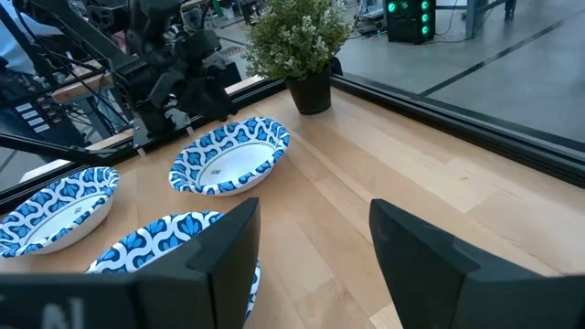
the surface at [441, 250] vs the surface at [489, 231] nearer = surface at [441, 250]
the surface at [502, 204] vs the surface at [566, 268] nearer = surface at [566, 268]
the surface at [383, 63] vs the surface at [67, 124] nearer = surface at [67, 124]
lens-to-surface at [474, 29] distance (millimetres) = 3176
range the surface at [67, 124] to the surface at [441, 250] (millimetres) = 2147
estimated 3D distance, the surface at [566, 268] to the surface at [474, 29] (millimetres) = 3780
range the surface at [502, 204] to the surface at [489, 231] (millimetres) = 39
